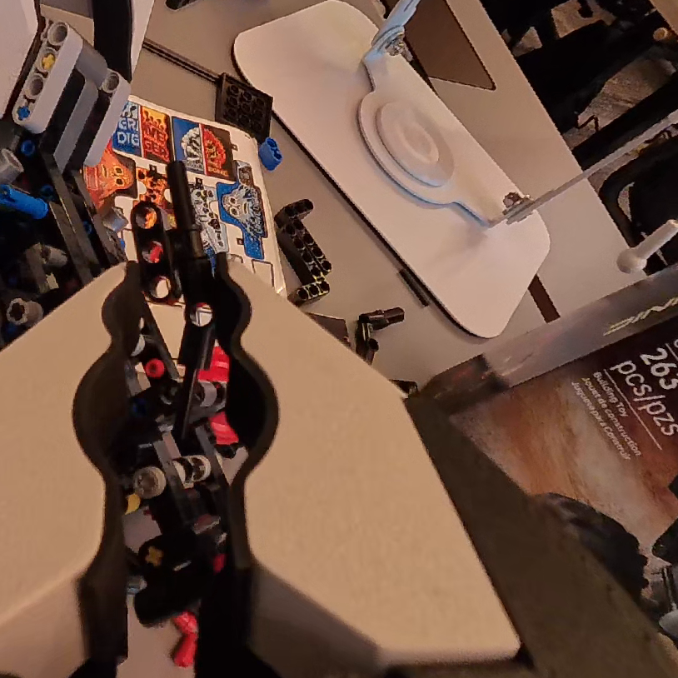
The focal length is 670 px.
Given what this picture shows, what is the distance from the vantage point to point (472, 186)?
46.5 centimetres

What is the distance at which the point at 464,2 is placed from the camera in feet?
2.095

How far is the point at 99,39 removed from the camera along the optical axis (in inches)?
8.33

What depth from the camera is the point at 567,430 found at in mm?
260

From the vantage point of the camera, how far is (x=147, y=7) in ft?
0.712

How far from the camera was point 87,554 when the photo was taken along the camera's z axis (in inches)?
2.65

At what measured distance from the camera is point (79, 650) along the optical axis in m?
0.068

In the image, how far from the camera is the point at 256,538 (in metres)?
0.074
